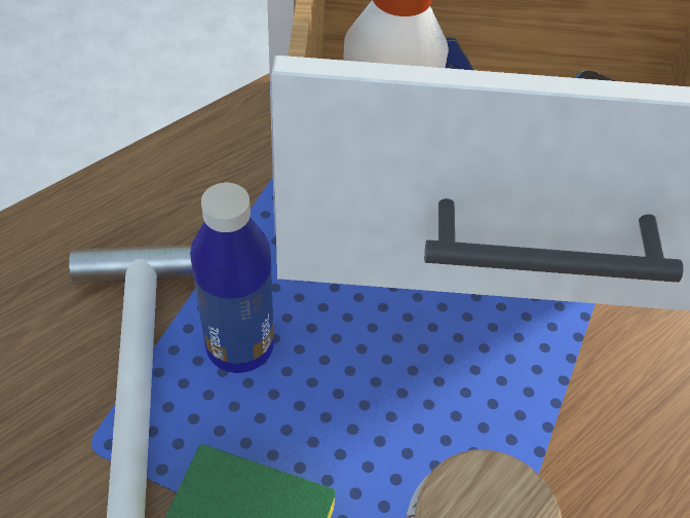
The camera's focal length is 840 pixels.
Operator: Depth to the hammer at pixel (131, 357), please.
Robot: It's 0.619 m away.
Operator: How far into the scene is the point at (455, 116), counting from the camera?
Robot: Depth: 0.363 m.
Operator: the camera and the point at (338, 148) more than 0.8 m apart? Answer yes or no.
Robot: No
Operator: i need the depth for the point at (562, 44)
Robot: It's 0.585 m away.
Operator: how far away is the bottle at pixel (233, 281) from the camera in this shot
Robot: Looks like 0.548 m.
Operator: what depth is the point at (502, 11) at
Robot: It's about 0.566 m away.
Operator: Depth comparison between the point at (4, 235) and the point at (207, 472): which is farther?
Robot: The more distant is the point at (4, 235).
Operator: dist the point at (207, 472) to the bottle at pixel (233, 281)?
Robot: Looks like 0.131 m.
